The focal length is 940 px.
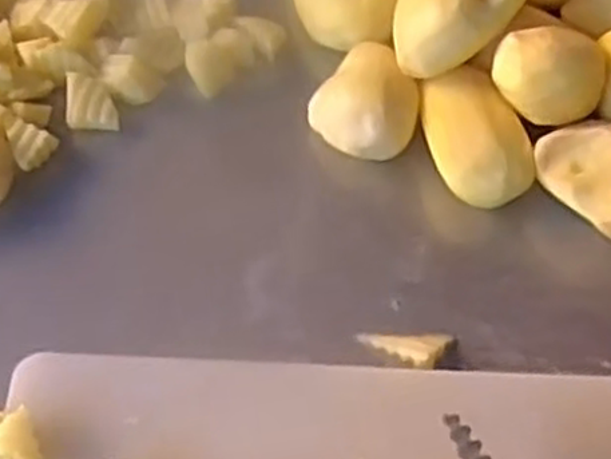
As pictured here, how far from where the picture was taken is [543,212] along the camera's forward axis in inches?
21.93

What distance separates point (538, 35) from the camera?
0.522 metres

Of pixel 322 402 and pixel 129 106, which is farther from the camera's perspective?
pixel 129 106

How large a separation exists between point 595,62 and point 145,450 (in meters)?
0.326

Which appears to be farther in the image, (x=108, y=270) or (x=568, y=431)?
(x=108, y=270)

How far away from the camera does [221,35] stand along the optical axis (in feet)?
1.962

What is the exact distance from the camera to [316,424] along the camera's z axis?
0.462 meters

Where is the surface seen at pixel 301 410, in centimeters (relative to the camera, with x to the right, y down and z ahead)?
(-0.2, 8.9, 46.7)

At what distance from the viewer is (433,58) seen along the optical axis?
0.531 metres

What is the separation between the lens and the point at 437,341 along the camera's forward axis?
50.1 centimetres

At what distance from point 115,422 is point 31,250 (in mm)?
134

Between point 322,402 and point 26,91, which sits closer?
point 322,402

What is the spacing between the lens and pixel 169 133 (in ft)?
1.950

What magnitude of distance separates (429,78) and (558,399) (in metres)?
0.207

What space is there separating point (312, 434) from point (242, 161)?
0.203 m

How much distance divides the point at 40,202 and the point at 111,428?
160mm

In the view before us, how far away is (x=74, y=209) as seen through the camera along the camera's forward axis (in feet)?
1.877

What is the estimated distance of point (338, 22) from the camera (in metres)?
0.575

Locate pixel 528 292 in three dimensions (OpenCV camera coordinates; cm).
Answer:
(12.2, 3.4, 51.0)

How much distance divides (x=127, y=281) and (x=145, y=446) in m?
0.128

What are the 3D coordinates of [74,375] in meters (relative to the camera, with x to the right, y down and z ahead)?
(-0.116, 0.073, 0.484)
